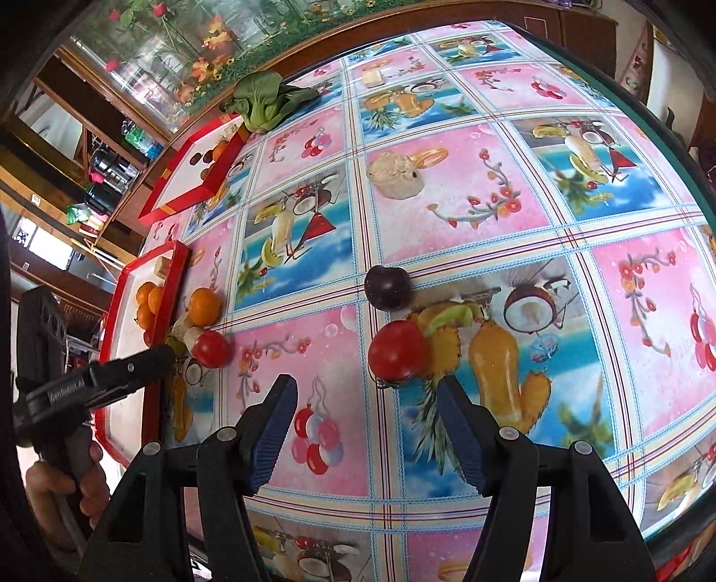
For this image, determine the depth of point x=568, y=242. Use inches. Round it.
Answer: approx. 6 in
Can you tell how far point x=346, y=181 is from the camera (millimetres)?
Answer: approx. 234 mm
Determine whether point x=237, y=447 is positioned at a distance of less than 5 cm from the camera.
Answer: nope
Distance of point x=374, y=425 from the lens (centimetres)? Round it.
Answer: approx. 15 cm
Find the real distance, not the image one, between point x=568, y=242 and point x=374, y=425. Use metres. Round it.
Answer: approx. 0.17 m
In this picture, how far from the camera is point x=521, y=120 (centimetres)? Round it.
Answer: approx. 19 cm
